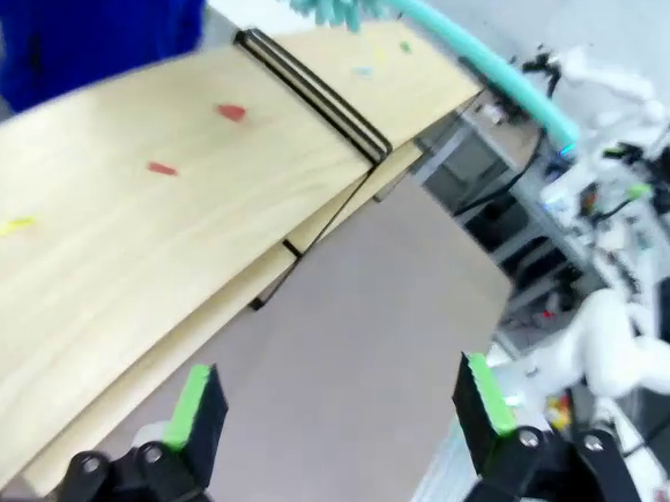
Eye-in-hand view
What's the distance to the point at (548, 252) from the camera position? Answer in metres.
2.323 metres
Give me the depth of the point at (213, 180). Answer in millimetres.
292 millimetres
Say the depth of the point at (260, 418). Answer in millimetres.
555 millimetres
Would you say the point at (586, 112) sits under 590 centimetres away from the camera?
Yes
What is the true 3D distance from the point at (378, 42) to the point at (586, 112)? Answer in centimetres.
278.5 centimetres
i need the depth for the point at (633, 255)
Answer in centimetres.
199.7 centimetres
